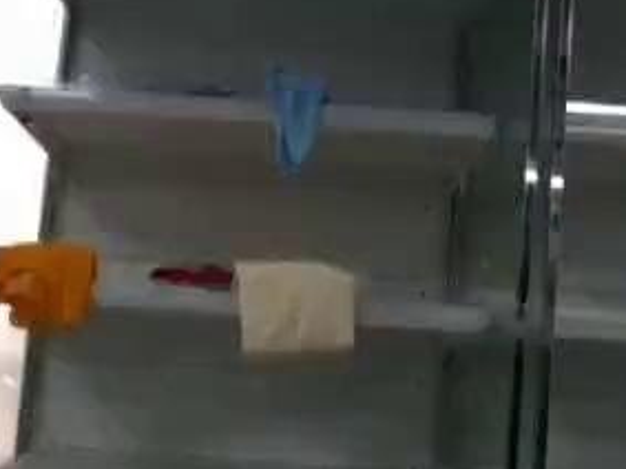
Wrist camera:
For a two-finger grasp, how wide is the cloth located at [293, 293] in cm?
19 cm
